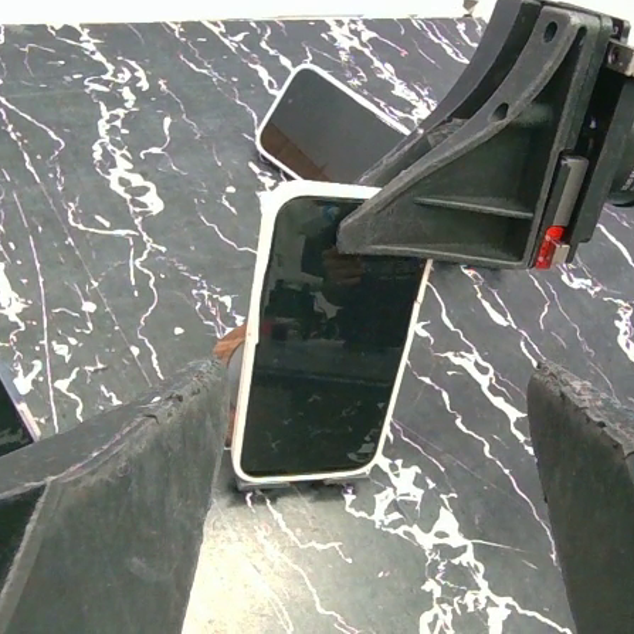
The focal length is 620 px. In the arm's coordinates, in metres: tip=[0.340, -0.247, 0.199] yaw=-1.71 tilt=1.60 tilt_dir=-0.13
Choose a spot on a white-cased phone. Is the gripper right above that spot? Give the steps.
White-cased phone: at (328, 329)
Going straight down, the gripper lands at: (223, 587)
Offset right in the picture ≈ 0.013 m
Offset up in the picture ≈ 0.084 m
Picture right, in the arm's axes = (cos(yaw), sin(yaw)) = (cos(-1.71), sin(-1.71)) = (-0.139, -0.990)
Picture up, in the arm's axes = (-sin(yaw), cos(yaw)) = (0.990, -0.139)
Move = offset right × picture right + offset up × picture up = 0.013 × (-0.139, -0.990) + 0.084 × (0.990, -0.139) = (0.081, -0.025) m
New position = tip + move = (0.340, -0.247) + (0.081, -0.025) = (0.421, -0.272) m
Distance to move = √(0.081² + (-0.025)²) = 0.085 m
Lined up (within 0.02 m)? 0.085 ≥ 0.02, so no
